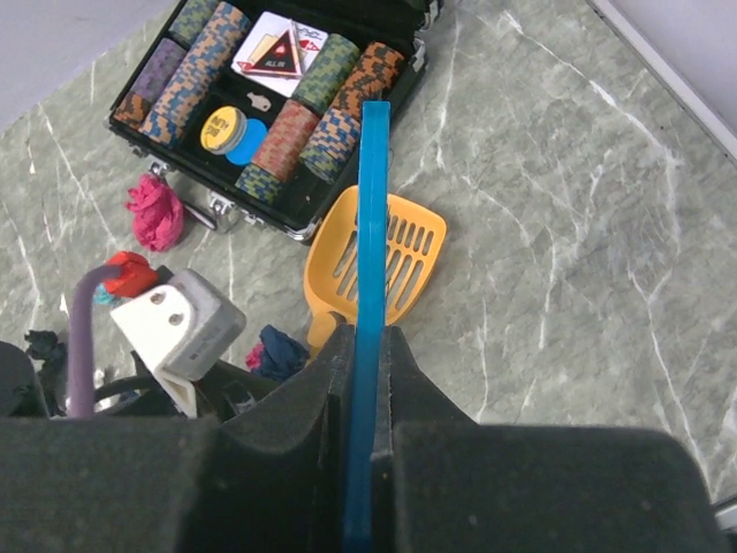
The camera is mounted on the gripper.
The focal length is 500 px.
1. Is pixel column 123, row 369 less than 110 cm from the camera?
Yes.
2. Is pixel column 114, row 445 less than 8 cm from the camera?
Yes.
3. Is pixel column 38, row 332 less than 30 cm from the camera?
No.
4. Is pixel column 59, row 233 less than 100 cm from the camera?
Yes.
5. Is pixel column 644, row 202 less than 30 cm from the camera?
No.
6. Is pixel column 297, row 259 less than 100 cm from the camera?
Yes.
